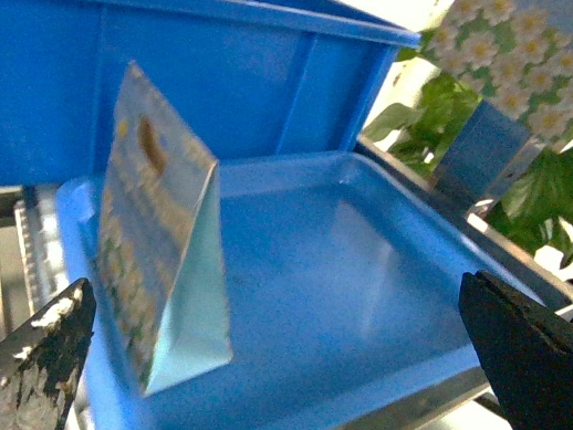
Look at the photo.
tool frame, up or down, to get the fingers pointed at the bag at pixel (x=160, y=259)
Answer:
Down.
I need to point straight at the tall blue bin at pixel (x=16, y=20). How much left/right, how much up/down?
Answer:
Left 0.16 m; up 0.02 m.
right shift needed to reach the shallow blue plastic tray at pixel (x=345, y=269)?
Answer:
Yep.
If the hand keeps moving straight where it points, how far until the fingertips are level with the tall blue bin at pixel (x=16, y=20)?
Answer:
0.24 m.
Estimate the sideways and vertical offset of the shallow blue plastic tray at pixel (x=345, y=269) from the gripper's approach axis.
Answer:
Right 0.08 m; down 0.19 m.
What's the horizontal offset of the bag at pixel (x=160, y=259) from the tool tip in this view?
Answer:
Left 0.05 m.
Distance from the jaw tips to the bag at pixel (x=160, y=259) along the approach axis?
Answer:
0.10 m.
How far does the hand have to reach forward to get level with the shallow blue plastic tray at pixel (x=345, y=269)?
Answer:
0.24 m.
